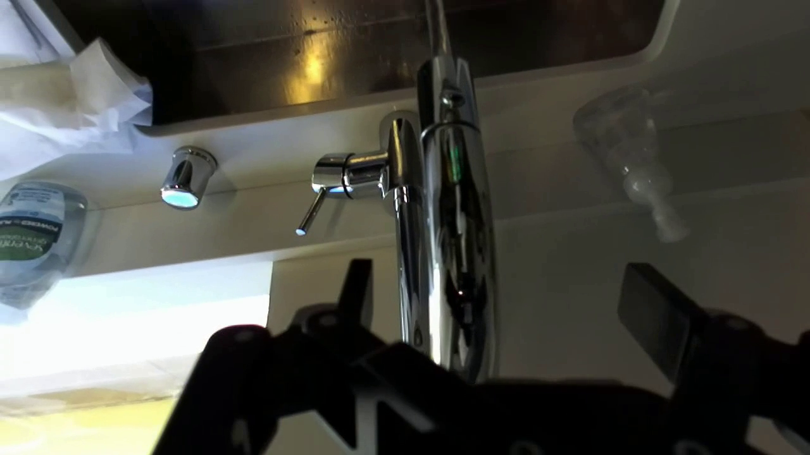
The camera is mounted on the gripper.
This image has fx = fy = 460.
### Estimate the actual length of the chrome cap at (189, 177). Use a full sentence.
Lengthwise, the chrome cap at (189, 177) comes in at around 2.9in.

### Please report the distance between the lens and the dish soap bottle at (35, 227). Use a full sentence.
The camera is separated from the dish soap bottle at (35, 227) by 20.1in.

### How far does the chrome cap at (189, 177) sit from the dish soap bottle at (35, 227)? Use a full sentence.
From the dish soap bottle at (35, 227) to the chrome cap at (189, 177) it is 7.0in.

